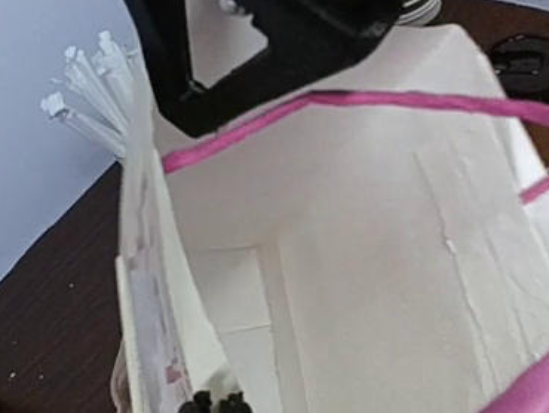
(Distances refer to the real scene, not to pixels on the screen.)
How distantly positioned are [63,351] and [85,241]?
6.24 inches

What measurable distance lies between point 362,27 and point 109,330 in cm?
50.5

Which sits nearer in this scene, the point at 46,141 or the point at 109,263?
the point at 109,263

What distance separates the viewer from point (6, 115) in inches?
22.96

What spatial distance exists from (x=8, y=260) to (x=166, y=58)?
671 mm

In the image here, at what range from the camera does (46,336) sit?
54.8 cm

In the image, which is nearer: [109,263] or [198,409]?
[198,409]

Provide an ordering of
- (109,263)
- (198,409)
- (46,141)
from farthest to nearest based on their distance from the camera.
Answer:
1. (46,141)
2. (109,263)
3. (198,409)

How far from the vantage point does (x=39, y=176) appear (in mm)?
647

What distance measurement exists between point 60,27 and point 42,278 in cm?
33.7

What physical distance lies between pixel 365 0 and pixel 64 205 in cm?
69.3

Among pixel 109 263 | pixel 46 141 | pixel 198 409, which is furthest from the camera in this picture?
pixel 46 141

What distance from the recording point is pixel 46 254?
2.107 feet

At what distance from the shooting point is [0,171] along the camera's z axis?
0.608m

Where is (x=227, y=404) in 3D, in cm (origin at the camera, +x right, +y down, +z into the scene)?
(-0.8, 3.8, 8.9)

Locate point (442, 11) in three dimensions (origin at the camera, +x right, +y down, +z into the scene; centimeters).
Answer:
(22.2, -24.4, 58.3)

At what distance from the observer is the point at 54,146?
644 millimetres

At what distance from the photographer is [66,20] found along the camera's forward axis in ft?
1.905

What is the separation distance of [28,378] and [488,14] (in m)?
0.704

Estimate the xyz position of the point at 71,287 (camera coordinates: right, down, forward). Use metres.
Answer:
(-0.249, 0.104, 0.579)

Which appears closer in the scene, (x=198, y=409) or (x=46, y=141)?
(x=198, y=409)

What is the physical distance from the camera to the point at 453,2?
58.3 cm

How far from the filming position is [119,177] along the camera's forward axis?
0.671m
